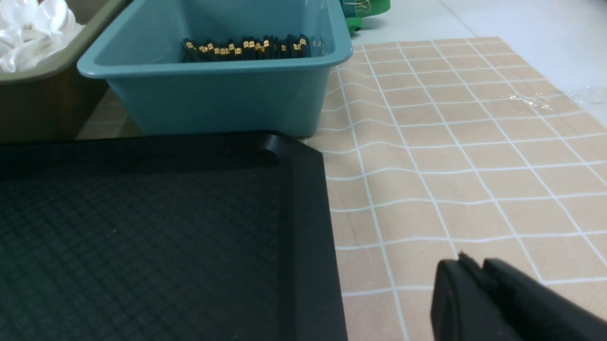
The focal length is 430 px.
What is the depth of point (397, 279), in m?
0.28
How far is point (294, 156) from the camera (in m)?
0.34
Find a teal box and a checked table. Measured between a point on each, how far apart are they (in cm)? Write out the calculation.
Teal box: pixel (218, 99), depth ~ 37.3 cm
Checked table: pixel (451, 166), depth ~ 36.0 cm
Difference in the image plane ~ 20.6 cm
Depth difference = 37.3 - 36.0 = 1.3 cm
Straight-line distance = sqrt(difference in the image plane**2 + depth difference**2) = sqrt(20.6**2 + 1.3**2) = 20.6 cm
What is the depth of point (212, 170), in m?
0.37
